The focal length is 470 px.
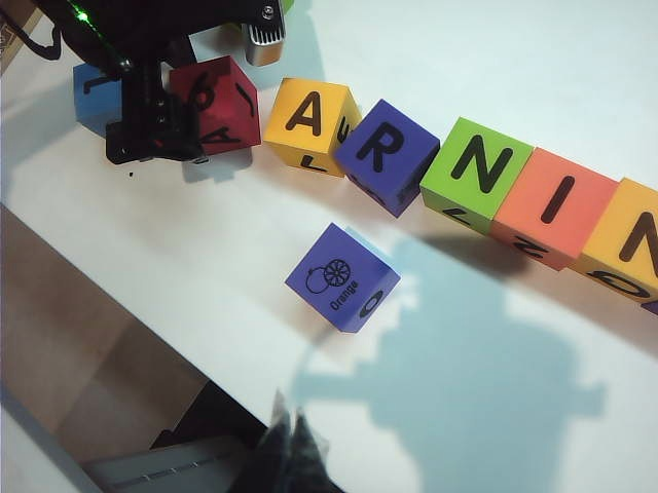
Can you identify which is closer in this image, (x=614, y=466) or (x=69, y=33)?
(x=69, y=33)

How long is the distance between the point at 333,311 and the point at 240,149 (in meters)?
0.180

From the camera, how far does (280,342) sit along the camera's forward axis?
363 mm

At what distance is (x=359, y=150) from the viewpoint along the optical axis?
1.042 ft

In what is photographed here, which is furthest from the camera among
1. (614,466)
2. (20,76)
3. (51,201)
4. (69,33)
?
(20,76)

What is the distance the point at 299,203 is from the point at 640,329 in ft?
0.833

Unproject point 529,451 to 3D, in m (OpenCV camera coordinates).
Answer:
(0.127, 0.135, 0.306)

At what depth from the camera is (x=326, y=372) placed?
35.0cm

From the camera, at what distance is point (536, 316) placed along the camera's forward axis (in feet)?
1.049

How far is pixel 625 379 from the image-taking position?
0.300m

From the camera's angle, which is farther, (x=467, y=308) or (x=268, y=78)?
(x=268, y=78)

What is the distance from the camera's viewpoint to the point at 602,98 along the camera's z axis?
0.335 m

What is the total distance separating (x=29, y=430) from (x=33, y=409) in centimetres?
123.6

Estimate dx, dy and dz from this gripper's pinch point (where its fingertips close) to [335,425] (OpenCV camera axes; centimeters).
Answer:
(0.9, 9.5, 24.6)

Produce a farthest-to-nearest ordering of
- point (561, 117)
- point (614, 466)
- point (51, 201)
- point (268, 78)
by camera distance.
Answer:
point (51, 201)
point (268, 78)
point (561, 117)
point (614, 466)

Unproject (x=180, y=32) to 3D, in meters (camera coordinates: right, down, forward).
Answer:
(-0.091, -0.126, 0.278)

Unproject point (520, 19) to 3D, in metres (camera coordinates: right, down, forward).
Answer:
(0.143, -0.174, 0.361)

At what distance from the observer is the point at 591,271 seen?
0.974 ft

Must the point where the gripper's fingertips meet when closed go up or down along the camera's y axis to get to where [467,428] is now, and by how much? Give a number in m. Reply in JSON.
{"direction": "down", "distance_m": 0.088}

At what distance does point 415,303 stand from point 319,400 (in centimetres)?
10.1

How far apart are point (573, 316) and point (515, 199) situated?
0.094 metres

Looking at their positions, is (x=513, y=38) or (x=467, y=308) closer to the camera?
(x=467, y=308)

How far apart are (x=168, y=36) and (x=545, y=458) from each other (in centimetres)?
35.2

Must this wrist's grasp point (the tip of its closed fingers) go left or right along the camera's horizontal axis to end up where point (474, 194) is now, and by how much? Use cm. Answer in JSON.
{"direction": "right", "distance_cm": 9.6}

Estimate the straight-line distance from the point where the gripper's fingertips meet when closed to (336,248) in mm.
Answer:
218

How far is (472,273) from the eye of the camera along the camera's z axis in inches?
13.21

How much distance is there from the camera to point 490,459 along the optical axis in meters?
0.311
